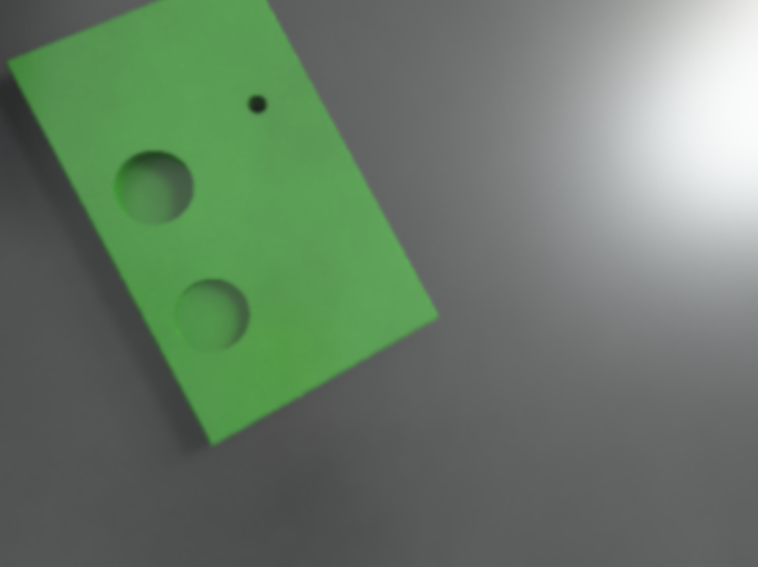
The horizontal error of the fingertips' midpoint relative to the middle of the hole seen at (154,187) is 89 mm.
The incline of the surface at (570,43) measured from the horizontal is 0 deg.
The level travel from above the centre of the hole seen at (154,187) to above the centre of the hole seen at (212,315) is 33 mm.
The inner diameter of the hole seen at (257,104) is 5 mm.
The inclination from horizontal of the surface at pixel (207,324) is 0 deg.
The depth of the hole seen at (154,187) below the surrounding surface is 7 mm.
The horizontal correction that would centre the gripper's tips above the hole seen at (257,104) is 98 mm.
